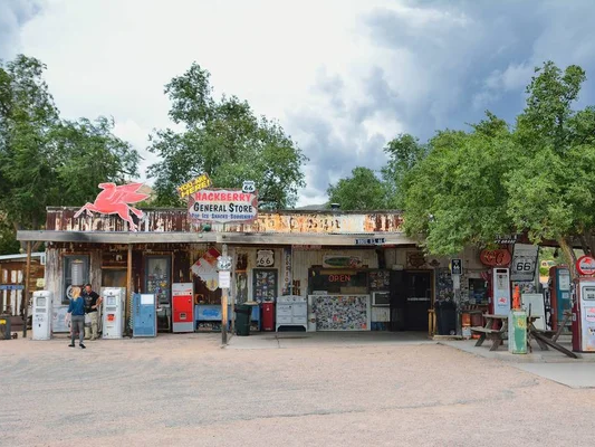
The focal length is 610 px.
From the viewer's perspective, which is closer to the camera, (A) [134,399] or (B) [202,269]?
(A) [134,399]

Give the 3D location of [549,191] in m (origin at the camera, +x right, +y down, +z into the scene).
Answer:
(5.16, -0.65, 12.32)

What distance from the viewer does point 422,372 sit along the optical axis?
37.4 feet

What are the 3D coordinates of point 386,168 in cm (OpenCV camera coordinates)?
(613, -379, 4157)

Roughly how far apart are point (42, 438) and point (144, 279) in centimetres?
1362

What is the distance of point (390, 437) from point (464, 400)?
8.36 ft

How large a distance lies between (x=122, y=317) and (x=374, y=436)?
1334 cm

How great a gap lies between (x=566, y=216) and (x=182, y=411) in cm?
817

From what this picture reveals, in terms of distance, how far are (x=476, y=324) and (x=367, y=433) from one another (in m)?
11.7

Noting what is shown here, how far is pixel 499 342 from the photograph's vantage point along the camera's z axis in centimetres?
1453

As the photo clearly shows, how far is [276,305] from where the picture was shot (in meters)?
20.0

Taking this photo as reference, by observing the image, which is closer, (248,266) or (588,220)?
(588,220)

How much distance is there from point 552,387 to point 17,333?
1612 centimetres

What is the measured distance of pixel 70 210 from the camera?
19690 millimetres

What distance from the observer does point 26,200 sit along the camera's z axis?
2867 centimetres

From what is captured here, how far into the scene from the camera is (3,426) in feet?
24.2

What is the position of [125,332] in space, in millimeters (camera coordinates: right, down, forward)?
(-5302, 3359, 18867)

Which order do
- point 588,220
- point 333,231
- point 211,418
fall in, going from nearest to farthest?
point 211,418, point 588,220, point 333,231

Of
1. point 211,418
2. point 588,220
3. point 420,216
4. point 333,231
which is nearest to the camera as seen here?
point 211,418

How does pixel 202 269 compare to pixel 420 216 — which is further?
pixel 202 269

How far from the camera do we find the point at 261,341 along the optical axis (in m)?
17.1

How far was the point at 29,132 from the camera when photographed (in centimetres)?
2830

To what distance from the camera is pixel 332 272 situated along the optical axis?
20495mm
